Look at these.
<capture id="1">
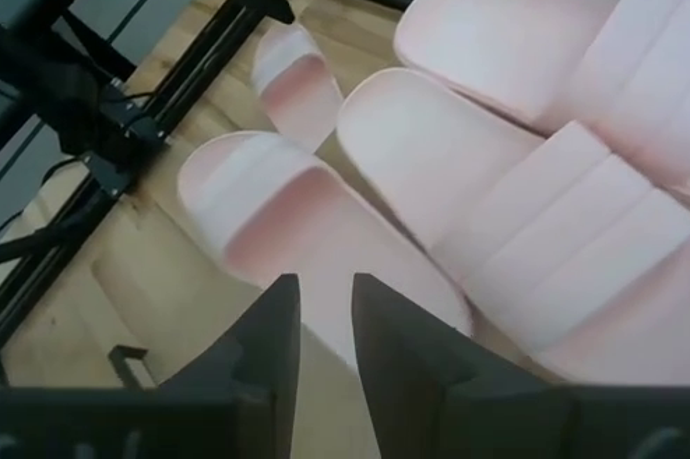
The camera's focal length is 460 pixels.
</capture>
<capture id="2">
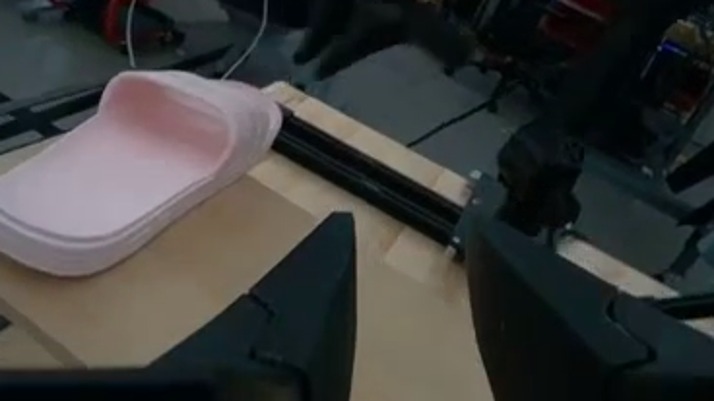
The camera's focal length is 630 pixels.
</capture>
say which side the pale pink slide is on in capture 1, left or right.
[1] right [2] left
1
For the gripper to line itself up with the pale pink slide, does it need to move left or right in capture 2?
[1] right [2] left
2
